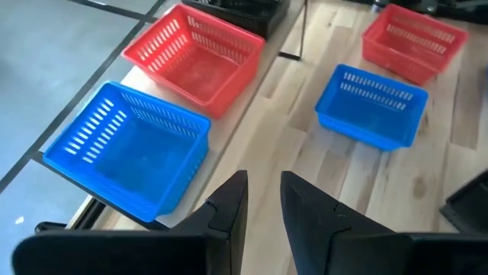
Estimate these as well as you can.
For my lab report, what is the width of the red basket near (x=197, y=54)?
approximately 15 cm

How far off is the blue basket near (x=130, y=149) from whoever took this picture?
approximately 32 cm

What's the camera depth reading for the black basket near (x=256, y=15)?
approximately 34 cm

How wide should I open the fingers to get around the blue basket near (x=130, y=149)?
approximately 15 cm

